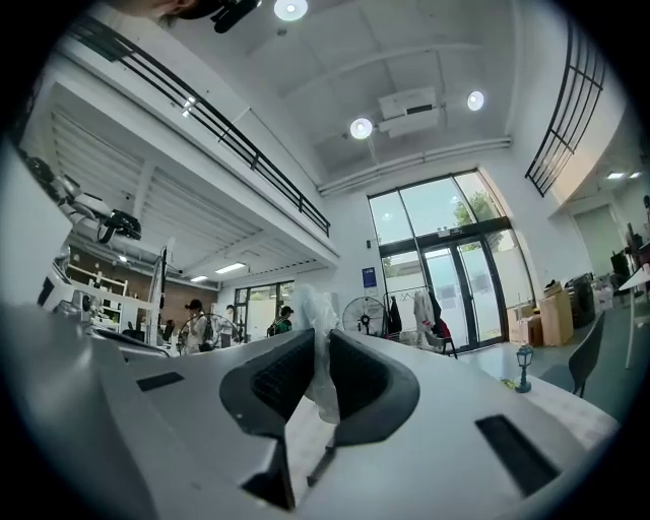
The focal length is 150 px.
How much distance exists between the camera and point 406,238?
11.265 feet

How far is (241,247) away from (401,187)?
438.1 cm

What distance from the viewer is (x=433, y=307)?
2.364 metres

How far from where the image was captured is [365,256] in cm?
356.3

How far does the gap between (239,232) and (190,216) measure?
851mm

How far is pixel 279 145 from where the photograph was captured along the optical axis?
2984mm

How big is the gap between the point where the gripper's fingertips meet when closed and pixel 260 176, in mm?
2666

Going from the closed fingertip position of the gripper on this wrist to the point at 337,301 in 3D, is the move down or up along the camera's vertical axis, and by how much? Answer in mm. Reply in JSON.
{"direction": "down", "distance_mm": 981}

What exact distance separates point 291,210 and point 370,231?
7.047 feet

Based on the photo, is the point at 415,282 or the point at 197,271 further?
the point at 197,271

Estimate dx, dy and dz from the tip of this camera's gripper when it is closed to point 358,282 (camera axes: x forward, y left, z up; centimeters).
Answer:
(332.4, -74.2, -54.6)

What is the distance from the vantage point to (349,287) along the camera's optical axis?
348.6 cm

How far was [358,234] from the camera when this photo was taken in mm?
3840

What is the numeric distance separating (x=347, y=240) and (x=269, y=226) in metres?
2.284

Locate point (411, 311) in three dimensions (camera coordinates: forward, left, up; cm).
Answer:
(284.1, -178.5, -113.6)

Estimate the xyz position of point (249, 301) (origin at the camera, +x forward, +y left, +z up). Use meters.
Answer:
(5.174, 2.813, -1.636)

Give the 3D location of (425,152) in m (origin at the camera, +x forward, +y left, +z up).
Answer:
(3.078, -2.545, 2.670)

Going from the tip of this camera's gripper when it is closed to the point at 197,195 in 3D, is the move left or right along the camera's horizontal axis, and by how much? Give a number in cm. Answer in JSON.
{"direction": "left", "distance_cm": 164.0}

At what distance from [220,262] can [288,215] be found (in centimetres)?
280.3

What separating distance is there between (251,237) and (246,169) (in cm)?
129.8

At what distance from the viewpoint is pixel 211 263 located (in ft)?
11.099

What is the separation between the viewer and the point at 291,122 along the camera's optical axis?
3064 millimetres

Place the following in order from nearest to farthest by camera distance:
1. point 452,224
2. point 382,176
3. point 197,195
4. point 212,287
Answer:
point 197,195
point 452,224
point 382,176
point 212,287

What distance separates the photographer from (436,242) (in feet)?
10.113

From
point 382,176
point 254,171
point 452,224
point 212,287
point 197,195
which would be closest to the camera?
point 197,195

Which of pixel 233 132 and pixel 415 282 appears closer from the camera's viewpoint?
pixel 233 132
